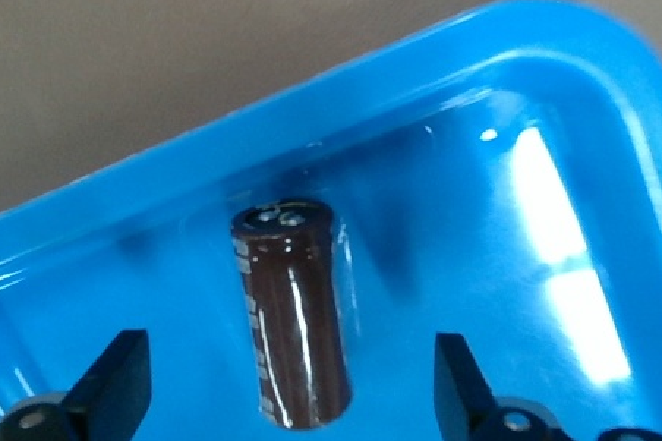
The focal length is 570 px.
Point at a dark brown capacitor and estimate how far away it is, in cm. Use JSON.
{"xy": [293, 311], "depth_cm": 15.1}
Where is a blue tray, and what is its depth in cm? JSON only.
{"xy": [519, 31], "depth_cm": 12.3}
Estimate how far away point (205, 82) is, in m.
0.169
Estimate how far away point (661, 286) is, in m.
0.149
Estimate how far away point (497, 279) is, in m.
0.172
